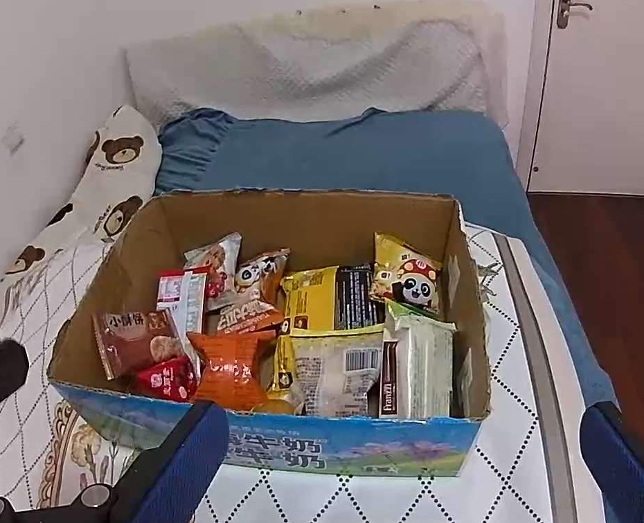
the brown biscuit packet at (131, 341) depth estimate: 14.8 inches
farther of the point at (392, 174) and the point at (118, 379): the point at (392, 174)
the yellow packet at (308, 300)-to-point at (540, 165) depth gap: 55.3 inches
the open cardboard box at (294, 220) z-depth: 18.5 inches
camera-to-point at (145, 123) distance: 61.1 inches
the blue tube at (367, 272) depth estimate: no blue tube visible
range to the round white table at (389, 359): not visible
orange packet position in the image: (228, 362)
